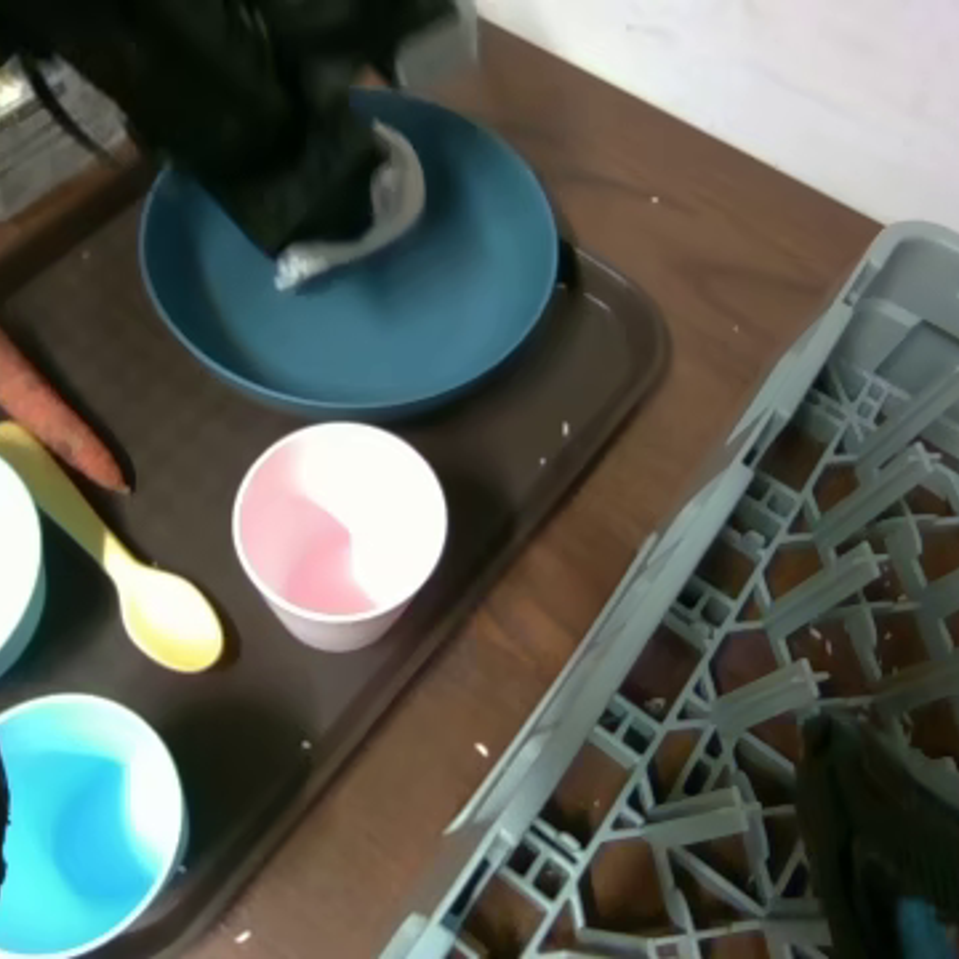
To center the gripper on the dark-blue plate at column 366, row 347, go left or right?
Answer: left
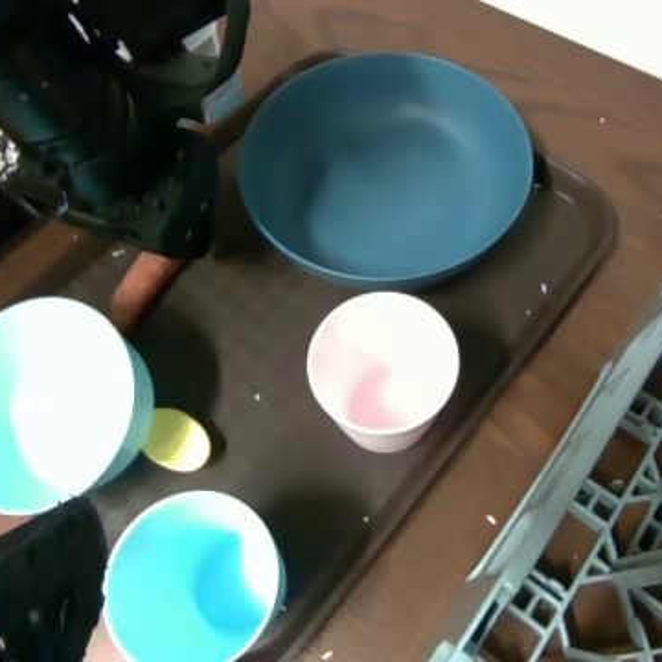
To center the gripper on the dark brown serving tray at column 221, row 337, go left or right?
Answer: left
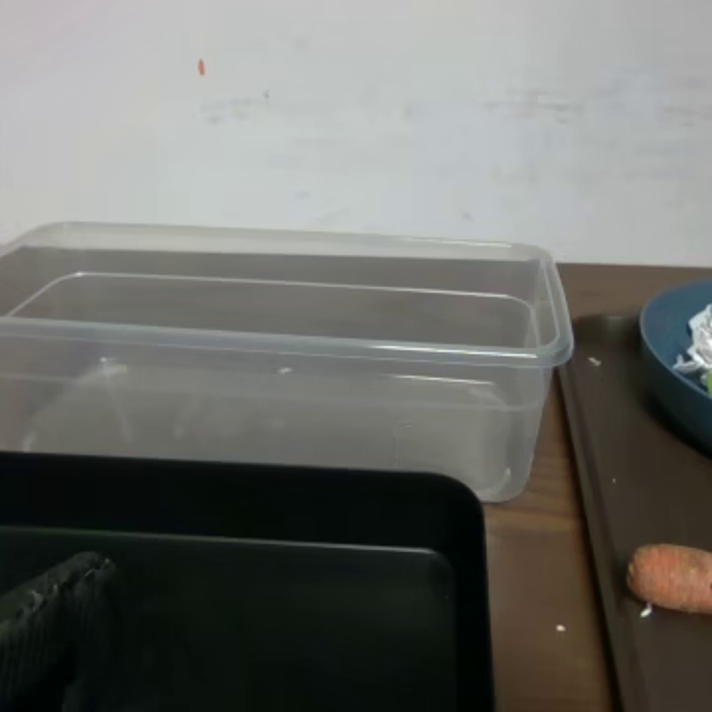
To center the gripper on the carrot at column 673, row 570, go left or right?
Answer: right
